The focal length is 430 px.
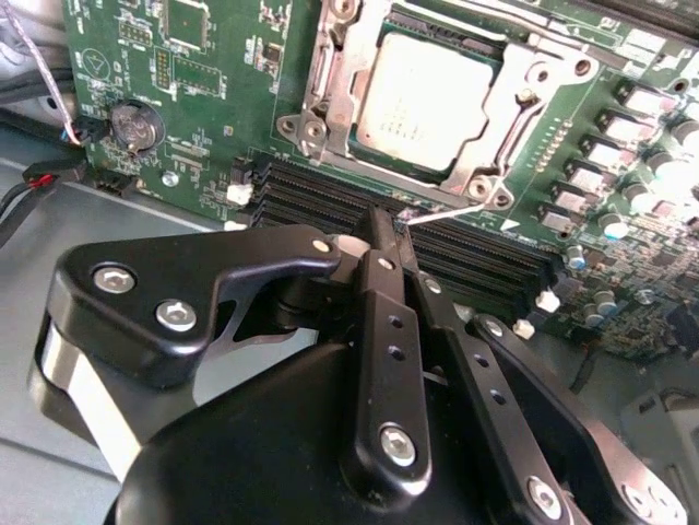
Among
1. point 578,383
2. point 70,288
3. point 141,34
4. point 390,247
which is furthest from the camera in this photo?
point 578,383

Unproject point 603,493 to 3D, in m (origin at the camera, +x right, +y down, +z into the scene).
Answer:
(0.047, 0.043, 0.079)

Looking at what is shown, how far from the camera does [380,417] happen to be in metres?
0.066

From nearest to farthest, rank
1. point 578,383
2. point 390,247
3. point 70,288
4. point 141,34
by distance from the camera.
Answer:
point 70,288
point 390,247
point 141,34
point 578,383

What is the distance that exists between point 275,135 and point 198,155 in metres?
0.041

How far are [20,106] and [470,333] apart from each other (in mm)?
248

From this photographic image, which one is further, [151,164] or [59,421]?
[151,164]

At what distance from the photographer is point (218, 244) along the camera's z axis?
0.309 feet

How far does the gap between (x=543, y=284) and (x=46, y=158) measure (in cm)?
25.3

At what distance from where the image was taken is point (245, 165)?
181 mm

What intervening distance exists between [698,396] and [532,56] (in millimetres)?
155

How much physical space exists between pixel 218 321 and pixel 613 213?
16.0cm

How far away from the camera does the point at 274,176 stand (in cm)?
19.2

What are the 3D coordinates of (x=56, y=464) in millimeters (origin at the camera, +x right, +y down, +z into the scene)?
(-88, 61, 129)

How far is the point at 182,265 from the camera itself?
8.3cm

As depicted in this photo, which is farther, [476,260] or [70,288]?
[476,260]

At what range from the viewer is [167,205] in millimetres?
220

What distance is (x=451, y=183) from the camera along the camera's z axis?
0.565 feet

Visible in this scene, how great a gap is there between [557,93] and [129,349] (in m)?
0.154

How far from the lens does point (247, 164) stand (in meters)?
0.182

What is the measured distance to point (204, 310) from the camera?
7.6 centimetres

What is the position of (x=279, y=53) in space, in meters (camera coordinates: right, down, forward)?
(-0.026, -0.077, 0.161)
